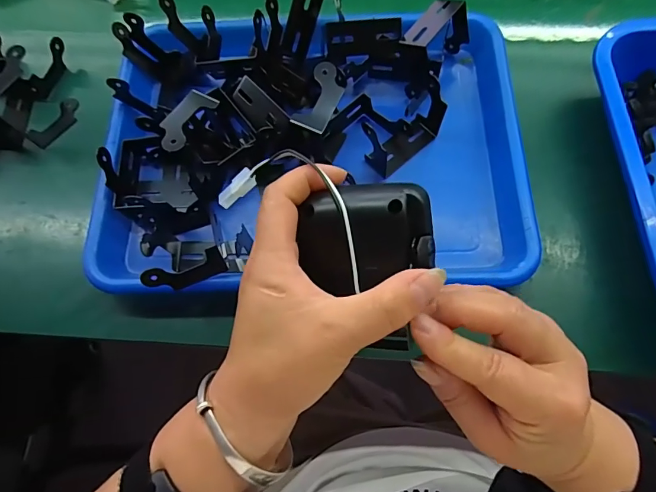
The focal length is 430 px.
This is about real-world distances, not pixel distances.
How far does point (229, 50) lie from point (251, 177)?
196 millimetres

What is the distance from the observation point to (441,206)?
1.128ft

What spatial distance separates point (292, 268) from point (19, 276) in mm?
266

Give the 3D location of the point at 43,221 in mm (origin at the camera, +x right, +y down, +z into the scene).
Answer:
(-233, -20, 356)

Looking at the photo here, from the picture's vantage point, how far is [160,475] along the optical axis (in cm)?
19.8

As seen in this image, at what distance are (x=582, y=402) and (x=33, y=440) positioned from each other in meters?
0.660

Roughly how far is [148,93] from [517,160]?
31.8 centimetres

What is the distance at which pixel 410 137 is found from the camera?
0.359m

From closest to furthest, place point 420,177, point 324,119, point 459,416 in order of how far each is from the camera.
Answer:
1. point 459,416
2. point 324,119
3. point 420,177

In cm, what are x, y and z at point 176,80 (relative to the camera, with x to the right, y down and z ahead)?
(-13.7, -15.1, 39.2)

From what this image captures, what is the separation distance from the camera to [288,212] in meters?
0.212

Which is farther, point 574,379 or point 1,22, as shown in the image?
point 1,22

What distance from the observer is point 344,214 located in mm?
208

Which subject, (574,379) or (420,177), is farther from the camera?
(420,177)

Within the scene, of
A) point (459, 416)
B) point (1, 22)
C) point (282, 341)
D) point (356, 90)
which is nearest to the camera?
point (282, 341)

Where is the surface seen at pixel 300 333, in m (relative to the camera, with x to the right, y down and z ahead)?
(-0.012, 0.038, 0.185)

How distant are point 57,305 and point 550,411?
1.117 ft

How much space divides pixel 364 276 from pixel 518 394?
0.088 m

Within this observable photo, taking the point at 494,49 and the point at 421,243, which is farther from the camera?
the point at 494,49

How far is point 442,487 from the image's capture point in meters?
0.288

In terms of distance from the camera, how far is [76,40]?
1.572 feet

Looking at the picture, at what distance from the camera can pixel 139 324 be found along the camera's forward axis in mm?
332

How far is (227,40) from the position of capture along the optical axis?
375 mm
